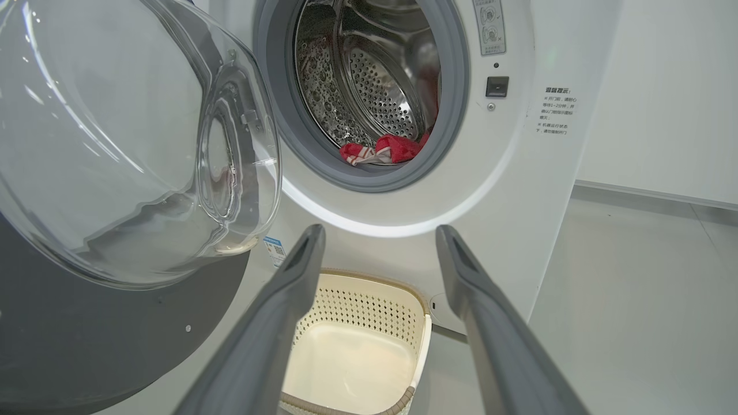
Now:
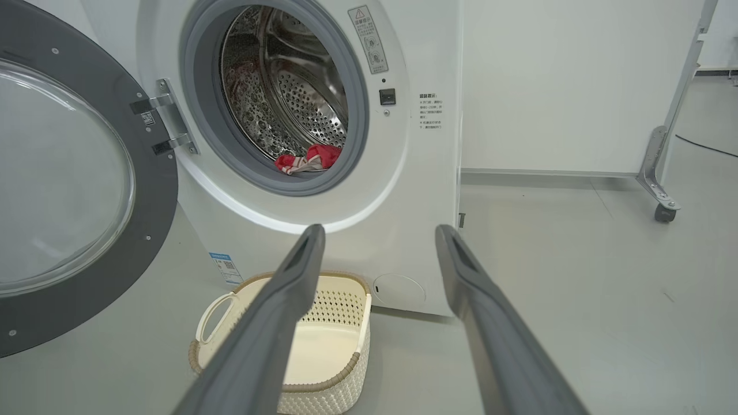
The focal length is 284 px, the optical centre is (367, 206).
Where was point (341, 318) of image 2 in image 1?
[394, 331]
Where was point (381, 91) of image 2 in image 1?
[490, 78]
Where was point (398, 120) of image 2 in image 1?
[505, 117]
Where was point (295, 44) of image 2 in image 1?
[373, 18]
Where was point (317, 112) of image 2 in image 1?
[386, 96]
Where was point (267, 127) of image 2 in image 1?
[332, 109]
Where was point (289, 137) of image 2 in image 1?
[353, 122]
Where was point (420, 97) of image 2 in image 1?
[546, 91]
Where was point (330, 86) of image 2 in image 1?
[405, 69]
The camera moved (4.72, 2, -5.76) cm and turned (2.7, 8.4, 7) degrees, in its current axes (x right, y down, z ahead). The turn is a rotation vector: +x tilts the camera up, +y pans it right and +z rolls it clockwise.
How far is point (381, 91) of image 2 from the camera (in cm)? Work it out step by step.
Same point in image 1: (490, 78)
Lens distortion: small
Without the rotation = (490, 78) rotated by (-2.7, -8.4, -7) degrees = (427, 89)
Shift in x = 427 - 381 = 46 px
Pixels from centre = 427 - 367 = 60 px
Depth = (focal length · move right - pixels from centre · move ahead) / shift = (284 · 4.72 - 60 · (-5.76)) / 46 = (1340.48 - (-345.6)) / 46 = 1686.08 / 46 = 36.7 cm
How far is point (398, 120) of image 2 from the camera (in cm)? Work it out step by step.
Same point in image 1: (505, 117)
Lens distortion: small
Without the rotation = (505, 117) rotated by (-2.7, -8.4, -7) degrees = (445, 123)
Shift in x = 445 - 398 = 47 px
Pixels from centre = 445 - 367 = 78 px
Depth = (focal length · move right - pixels from centre · move ahead) / shift = (284 · 4.72 - 78 · (-5.76)) / 47 = (1340.48 - (-449.28)) / 47 = 1789.76 / 47 = 38.1 cm
